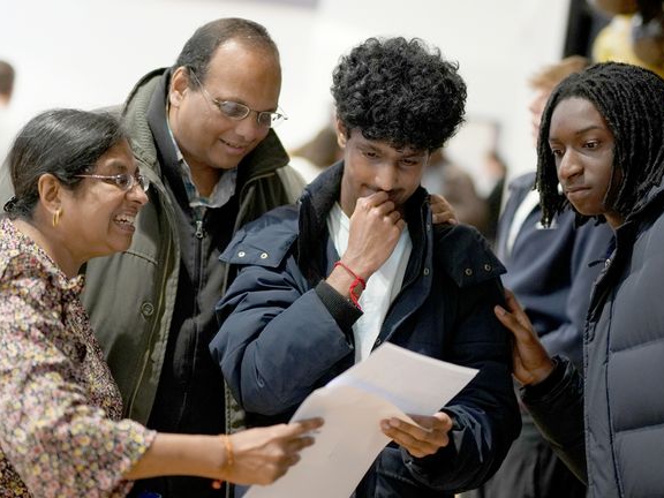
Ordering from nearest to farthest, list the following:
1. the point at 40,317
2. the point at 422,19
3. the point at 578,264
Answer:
the point at 40,317 < the point at 578,264 < the point at 422,19

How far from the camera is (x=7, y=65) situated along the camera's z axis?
21.0 ft

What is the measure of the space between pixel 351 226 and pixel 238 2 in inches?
297

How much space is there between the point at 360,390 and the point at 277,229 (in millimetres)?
568

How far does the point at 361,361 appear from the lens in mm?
2097

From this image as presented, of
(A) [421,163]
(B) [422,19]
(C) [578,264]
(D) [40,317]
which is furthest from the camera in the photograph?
(B) [422,19]

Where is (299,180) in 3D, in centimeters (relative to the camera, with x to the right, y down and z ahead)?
(-9, -18, 300)

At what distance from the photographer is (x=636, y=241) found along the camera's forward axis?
217cm

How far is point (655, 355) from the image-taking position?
202cm

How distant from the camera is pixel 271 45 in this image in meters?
2.75

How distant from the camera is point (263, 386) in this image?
2.20m

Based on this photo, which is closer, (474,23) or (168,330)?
(168,330)

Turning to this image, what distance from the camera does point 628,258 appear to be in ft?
7.18

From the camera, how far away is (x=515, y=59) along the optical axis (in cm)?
935

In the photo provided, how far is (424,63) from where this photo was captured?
2.32 m

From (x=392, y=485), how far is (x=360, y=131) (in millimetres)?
730

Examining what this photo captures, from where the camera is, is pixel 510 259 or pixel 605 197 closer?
pixel 605 197

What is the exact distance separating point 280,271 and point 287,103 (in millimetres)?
7176

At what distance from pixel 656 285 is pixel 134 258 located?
45.0 inches

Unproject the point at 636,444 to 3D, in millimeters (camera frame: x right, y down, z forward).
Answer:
(548, 351, 2024)

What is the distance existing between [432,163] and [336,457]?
5810 millimetres

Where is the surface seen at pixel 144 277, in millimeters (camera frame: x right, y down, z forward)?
(-418, 63, 2526)

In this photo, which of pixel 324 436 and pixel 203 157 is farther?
pixel 203 157
